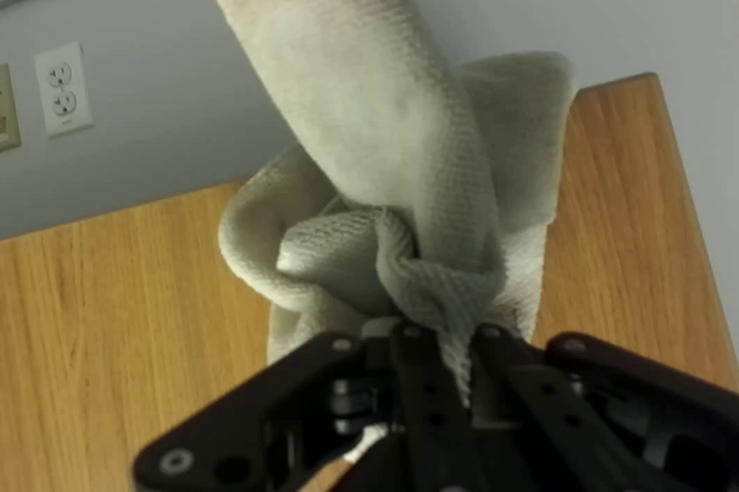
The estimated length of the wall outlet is 118 millimetres.
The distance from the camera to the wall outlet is 679 millimetres.
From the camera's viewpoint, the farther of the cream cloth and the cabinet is the cabinet.
